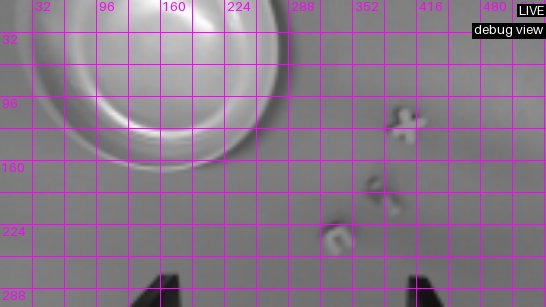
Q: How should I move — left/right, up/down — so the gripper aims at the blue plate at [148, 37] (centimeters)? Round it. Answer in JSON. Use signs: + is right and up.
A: {"right_cm": -13, "up_cm": 14}
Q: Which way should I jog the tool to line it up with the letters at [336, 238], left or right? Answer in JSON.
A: {"answer": "right"}
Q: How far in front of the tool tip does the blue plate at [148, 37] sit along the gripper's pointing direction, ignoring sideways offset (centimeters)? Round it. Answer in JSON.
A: {"answer_cm": 16}
